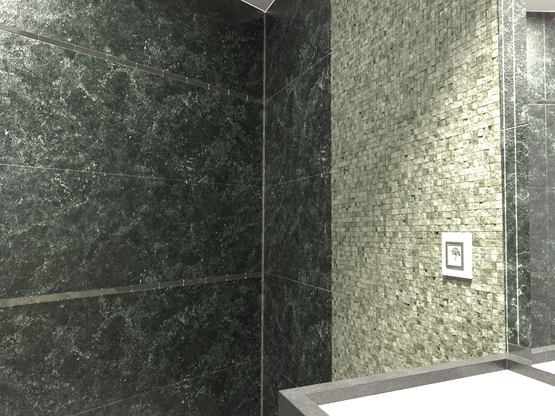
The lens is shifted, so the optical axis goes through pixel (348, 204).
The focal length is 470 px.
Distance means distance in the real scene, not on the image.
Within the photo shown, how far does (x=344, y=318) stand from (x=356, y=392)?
1066mm

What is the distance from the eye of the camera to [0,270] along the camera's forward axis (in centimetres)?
191

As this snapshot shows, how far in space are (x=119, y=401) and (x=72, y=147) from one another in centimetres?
123

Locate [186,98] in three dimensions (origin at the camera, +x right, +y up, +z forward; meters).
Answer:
(-0.90, 0.59, 2.64)

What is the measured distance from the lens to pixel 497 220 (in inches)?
49.4

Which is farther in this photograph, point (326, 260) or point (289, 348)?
point (289, 348)

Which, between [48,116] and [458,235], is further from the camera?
[48,116]

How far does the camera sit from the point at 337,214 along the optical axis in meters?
2.11

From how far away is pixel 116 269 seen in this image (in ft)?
7.53

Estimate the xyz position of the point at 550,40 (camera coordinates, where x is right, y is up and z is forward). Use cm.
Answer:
(46, 37, 107)

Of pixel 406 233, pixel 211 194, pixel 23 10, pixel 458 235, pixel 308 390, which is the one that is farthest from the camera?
pixel 211 194

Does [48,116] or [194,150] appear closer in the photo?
[48,116]

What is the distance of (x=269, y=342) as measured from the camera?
115 inches

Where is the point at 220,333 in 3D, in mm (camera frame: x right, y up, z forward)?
(-753, -764, 2791)

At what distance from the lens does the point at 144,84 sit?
244cm

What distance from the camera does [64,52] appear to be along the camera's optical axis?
2131 mm

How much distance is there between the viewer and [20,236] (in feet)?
6.47

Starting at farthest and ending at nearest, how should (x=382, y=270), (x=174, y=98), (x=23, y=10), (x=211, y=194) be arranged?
(x=211, y=194)
(x=174, y=98)
(x=23, y=10)
(x=382, y=270)

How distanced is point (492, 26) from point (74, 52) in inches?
73.9

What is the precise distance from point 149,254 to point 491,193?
1.85 m

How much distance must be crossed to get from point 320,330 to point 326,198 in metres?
0.63

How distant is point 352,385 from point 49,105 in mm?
1898

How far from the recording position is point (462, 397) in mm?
1086
